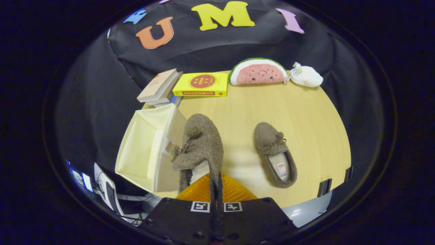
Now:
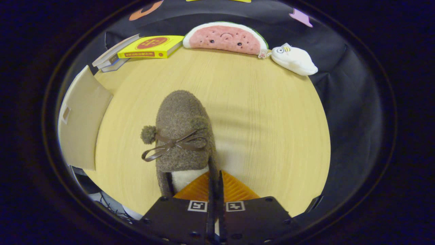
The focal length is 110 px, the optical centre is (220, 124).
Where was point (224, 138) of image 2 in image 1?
[290, 139]
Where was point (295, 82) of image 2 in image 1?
[311, 94]
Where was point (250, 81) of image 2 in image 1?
[288, 104]
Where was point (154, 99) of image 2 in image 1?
[242, 127]
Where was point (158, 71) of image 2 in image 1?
[230, 108]
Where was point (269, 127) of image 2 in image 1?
[307, 129]
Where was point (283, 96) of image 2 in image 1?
[307, 108]
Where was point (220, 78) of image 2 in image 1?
[273, 107]
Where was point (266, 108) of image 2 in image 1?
[302, 119]
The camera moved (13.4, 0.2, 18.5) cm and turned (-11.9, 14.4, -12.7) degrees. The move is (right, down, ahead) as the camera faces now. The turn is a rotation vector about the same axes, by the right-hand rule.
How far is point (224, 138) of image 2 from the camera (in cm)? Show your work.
Same point in image 1: (290, 139)
Lens distortion: too large to triangulate
Estimated depth ≈ 19.7 cm
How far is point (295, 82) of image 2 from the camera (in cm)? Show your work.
Same point in image 1: (311, 94)
Lens distortion: too large to triangulate
Estimated depth ≈ 30.1 cm
